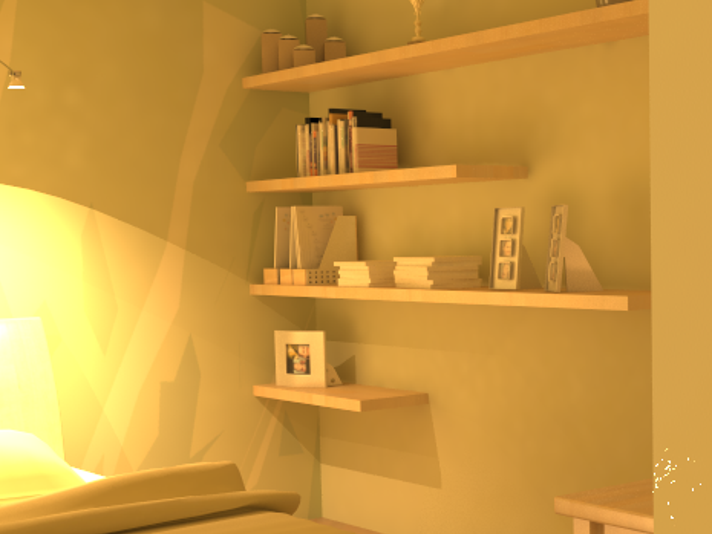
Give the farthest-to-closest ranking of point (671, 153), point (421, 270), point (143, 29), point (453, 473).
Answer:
point (143, 29), point (453, 473), point (421, 270), point (671, 153)

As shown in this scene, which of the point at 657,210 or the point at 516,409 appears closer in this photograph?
the point at 657,210

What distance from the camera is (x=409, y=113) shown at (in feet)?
16.5

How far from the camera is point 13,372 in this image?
4.77 meters

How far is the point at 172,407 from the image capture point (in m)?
5.24

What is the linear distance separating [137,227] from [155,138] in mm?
340

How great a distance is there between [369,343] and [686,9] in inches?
160

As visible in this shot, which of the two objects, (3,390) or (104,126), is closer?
(3,390)

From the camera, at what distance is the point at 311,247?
5.22 m

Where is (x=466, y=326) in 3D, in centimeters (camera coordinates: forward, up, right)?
(478, -21, 39)

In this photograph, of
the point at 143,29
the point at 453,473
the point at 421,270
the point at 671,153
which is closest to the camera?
the point at 671,153

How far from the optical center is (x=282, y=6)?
217 inches

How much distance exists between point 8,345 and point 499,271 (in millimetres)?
1715

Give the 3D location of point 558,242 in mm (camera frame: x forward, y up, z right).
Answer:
(4067, 75, 608)

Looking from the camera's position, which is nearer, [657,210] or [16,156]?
[657,210]

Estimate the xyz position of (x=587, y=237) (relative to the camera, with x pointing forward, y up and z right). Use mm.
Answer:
(4257, 94, 730)

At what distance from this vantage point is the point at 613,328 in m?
4.17

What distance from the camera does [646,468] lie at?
4.07 m

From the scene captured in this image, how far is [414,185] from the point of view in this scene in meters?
5.01

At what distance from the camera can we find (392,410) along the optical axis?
17.0 feet

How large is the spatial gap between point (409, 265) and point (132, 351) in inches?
45.8

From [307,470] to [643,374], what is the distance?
6.30 feet

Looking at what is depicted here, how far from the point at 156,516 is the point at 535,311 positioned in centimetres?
155
